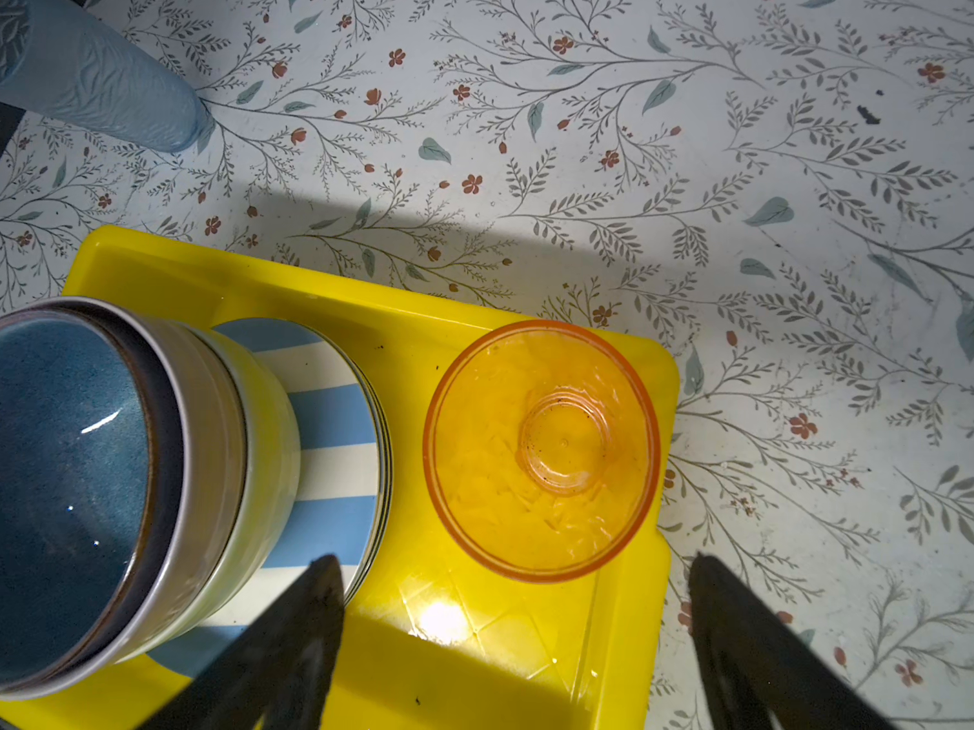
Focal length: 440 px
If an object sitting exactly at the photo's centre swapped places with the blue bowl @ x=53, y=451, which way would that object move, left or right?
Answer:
left
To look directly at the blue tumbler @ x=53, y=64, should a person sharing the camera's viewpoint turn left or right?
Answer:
left
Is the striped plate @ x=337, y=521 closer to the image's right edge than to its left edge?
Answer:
no
